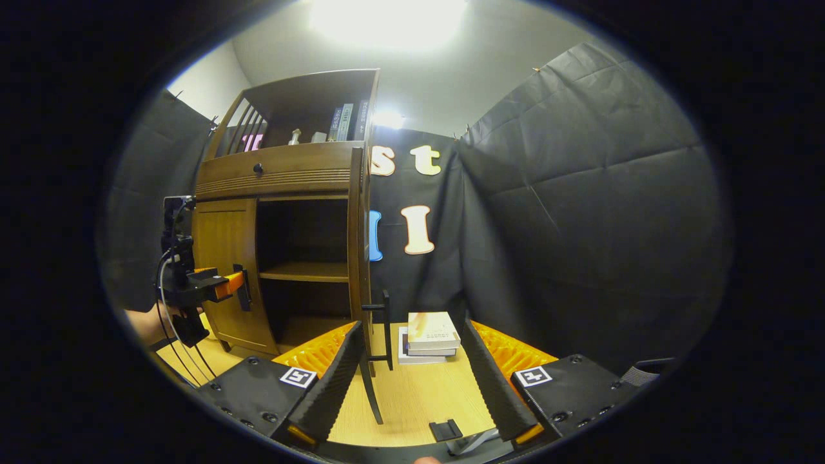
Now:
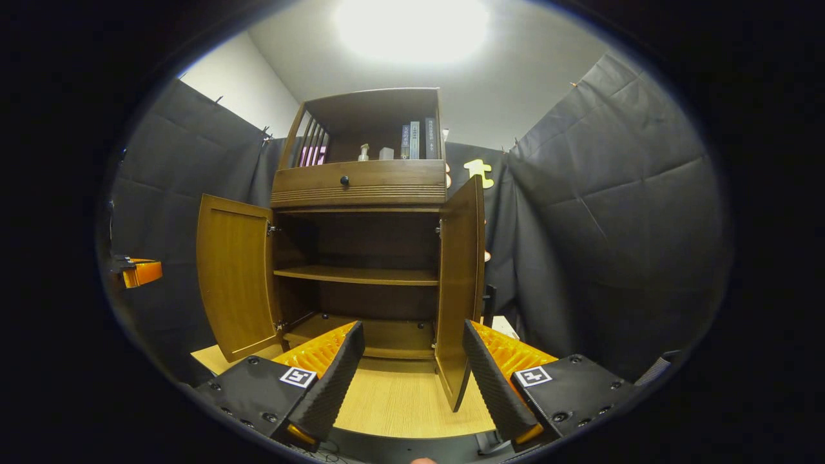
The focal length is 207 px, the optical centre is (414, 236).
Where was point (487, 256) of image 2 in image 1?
[431, 247]
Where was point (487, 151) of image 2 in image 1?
[437, 137]
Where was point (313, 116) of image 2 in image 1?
[251, 103]
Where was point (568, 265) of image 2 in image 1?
[516, 257]
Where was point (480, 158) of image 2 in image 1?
[428, 144]
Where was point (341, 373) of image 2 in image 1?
on the gripper
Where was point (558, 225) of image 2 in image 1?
[506, 214]
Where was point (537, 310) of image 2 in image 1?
[486, 304]
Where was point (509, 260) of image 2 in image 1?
[455, 251]
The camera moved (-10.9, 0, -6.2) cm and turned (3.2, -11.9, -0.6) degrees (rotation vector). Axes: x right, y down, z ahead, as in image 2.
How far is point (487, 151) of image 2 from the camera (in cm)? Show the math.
Match in image 1: (437, 137)
Lens distortion: too large to triangulate
Depth ≈ 144.9 cm
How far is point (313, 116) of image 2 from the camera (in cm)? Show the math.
Match in image 1: (251, 103)
Lens distortion: too large to triangulate
Depth ≈ 72.7 cm
